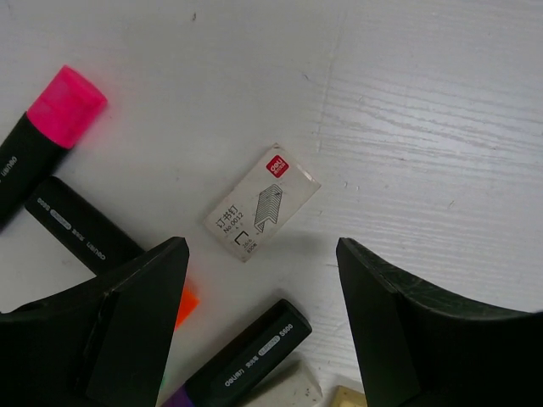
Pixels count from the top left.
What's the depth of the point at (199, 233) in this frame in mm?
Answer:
~179 mm.
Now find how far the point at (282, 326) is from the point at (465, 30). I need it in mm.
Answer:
~171 mm.
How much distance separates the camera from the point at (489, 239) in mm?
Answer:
~170 mm.
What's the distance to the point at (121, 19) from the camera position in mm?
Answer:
~168 mm.
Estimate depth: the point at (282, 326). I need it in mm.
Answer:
~170 mm.
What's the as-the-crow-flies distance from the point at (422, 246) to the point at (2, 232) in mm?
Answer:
~233 mm.
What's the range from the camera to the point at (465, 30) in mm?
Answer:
~158 mm.
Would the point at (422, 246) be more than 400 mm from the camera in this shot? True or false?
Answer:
False.
